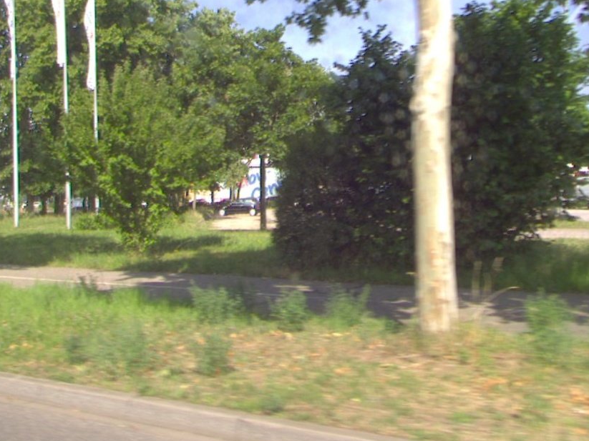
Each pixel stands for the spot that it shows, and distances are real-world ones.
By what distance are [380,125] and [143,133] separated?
6.97m

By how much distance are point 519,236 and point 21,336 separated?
9.34 meters

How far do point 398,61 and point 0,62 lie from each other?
158ft

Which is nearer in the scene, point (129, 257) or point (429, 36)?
point (429, 36)

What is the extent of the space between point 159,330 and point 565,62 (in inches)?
406

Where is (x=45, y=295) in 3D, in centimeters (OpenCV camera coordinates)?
(-338, 97, 941)

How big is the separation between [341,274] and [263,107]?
1092 cm

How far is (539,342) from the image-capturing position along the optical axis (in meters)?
6.84

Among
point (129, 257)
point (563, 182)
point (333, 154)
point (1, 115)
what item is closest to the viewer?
point (563, 182)

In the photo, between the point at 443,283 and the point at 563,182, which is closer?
the point at 443,283

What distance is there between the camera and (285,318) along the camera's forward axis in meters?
7.83

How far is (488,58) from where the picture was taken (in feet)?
38.6

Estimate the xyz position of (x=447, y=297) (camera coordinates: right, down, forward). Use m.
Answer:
(1.30, 0.63, 6.00)

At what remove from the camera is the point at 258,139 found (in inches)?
906

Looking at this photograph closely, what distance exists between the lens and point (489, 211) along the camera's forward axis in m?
12.8

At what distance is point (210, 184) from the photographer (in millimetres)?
18500

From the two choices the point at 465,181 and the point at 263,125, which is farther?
the point at 263,125

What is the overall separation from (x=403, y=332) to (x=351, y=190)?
7.35 meters

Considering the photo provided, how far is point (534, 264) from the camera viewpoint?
41.2 ft

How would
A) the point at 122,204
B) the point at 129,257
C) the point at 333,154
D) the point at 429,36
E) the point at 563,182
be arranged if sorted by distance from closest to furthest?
the point at 429,36, the point at 563,182, the point at 333,154, the point at 129,257, the point at 122,204

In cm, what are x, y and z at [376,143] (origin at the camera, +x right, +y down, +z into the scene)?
(148, -137, 1291)

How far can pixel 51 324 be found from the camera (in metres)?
8.18

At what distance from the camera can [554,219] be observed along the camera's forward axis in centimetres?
1298
